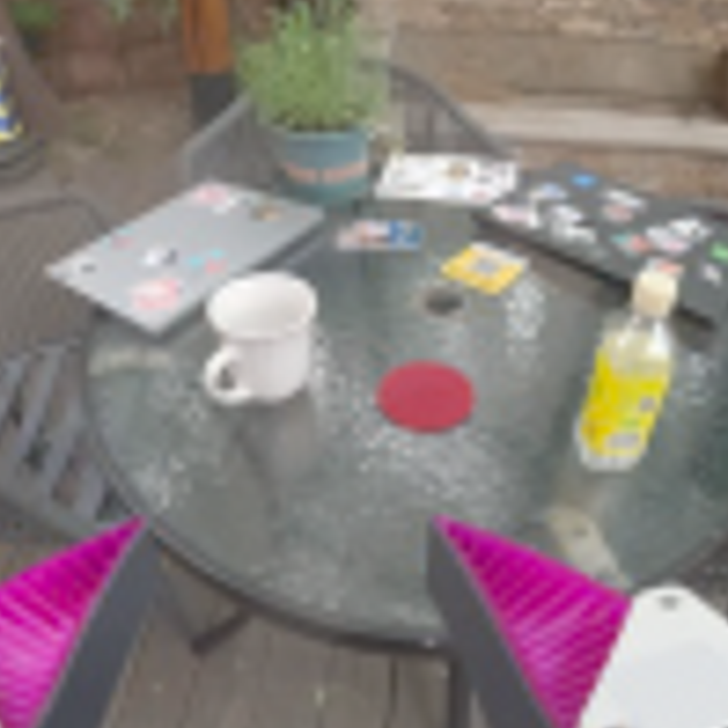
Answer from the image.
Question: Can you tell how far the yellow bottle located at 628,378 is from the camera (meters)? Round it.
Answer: roughly 0.45 meters

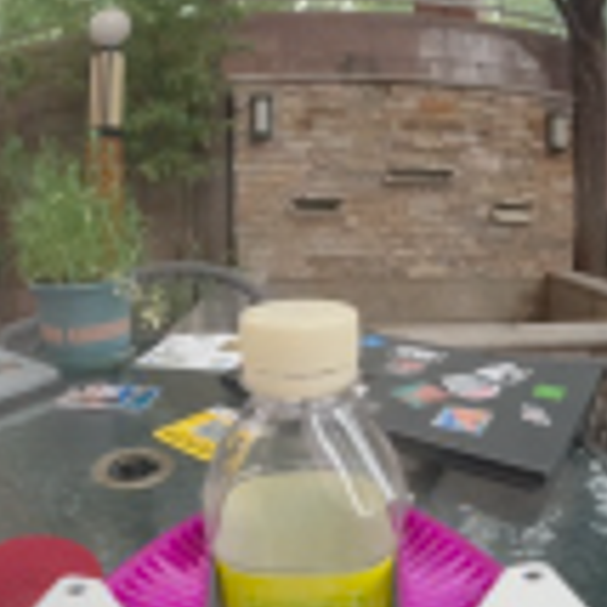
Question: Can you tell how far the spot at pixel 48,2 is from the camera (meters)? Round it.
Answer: roughly 2.44 meters

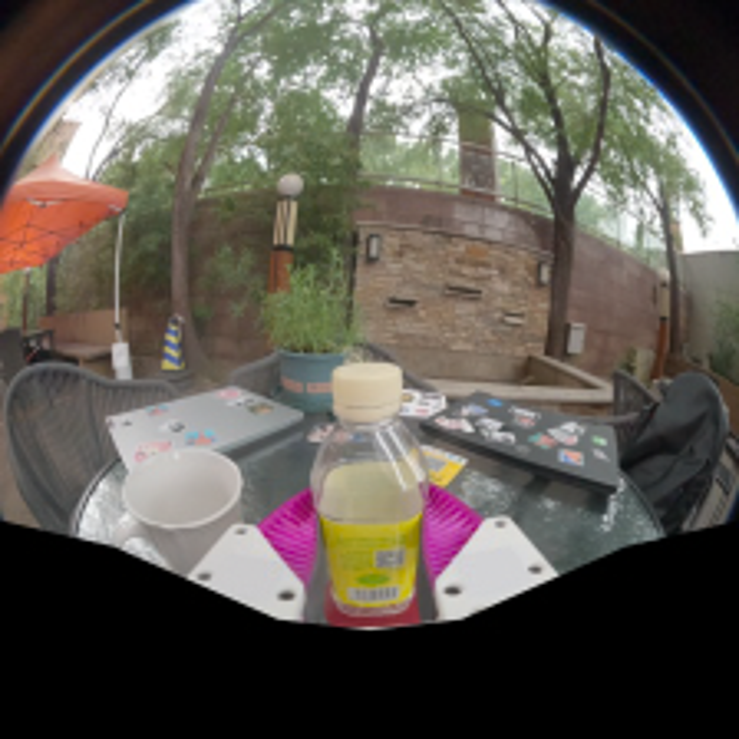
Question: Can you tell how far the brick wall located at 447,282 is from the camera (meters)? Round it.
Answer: roughly 3.21 meters

